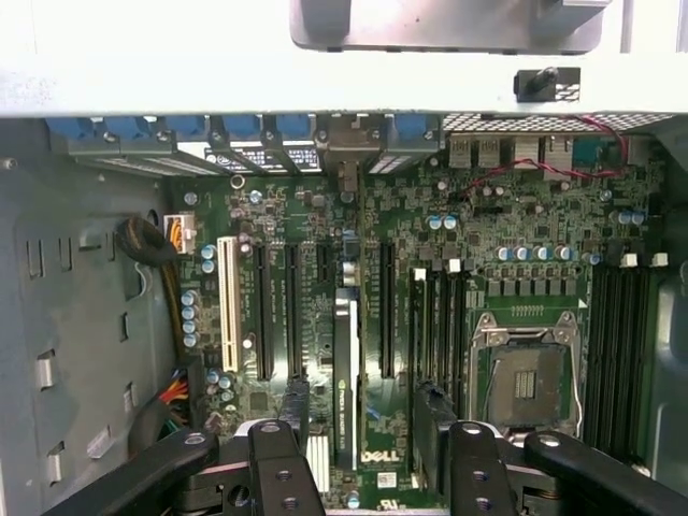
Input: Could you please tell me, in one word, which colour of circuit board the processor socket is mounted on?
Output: Green
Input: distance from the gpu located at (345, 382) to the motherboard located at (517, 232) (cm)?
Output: It's about 15.4 centimetres.
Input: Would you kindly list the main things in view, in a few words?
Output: Motherboard, graphics card, processor socket, memory slots, cables, computer case, black grippers
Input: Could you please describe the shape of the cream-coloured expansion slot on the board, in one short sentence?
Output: It is a long, narrow rectangle.
